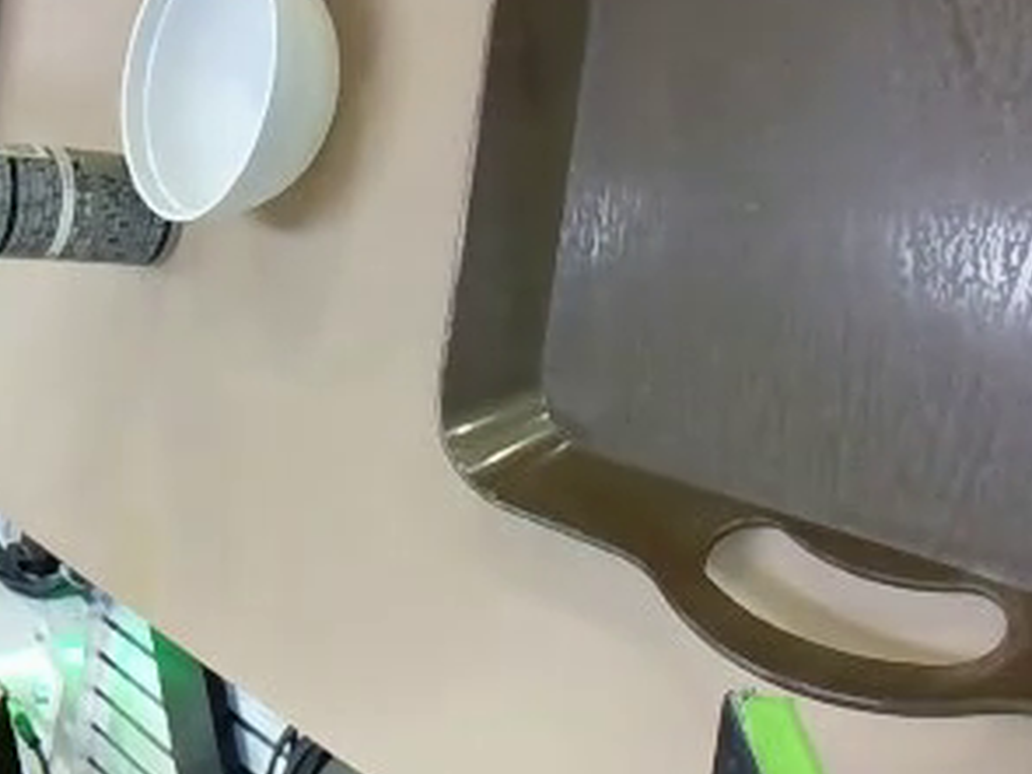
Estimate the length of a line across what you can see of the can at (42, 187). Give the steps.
Real size ≈ 4.7 cm
Opposite edges: (39, 256), (45, 148)
Size in the image = √((45 - 39)² + (256 - 148)²) = 108 px
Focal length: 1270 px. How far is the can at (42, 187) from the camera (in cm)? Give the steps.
Distance from the camera = focal length × real size / size in the image = 1270 × 4.7 / 108 = 55.3 cm
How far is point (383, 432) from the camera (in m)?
0.462
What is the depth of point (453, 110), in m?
0.434
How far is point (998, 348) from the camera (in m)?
0.273
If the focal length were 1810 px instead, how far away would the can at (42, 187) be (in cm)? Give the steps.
Distance from the camera = focal length × real size / size in the image = 1810 × 4.7 / 108 = 78.8 cm
